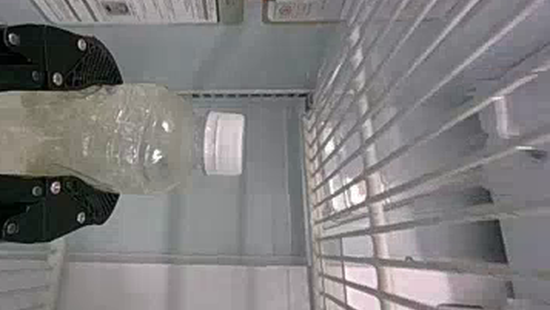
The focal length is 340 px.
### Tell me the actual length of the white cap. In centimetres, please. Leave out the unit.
2.9

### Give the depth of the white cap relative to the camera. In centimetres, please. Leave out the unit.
15.6

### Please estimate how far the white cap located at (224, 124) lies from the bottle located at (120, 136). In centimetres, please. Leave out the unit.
4.6

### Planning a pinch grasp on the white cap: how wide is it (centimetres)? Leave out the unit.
1.8

